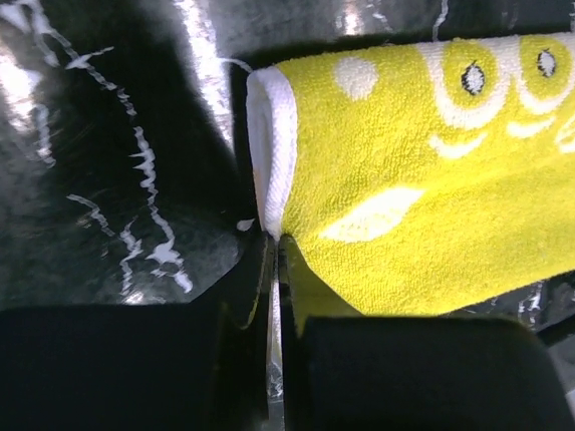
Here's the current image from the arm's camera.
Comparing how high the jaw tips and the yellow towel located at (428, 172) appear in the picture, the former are lower.
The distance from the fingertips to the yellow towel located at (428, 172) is 0.06 metres.
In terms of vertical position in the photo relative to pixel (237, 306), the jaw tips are further up.
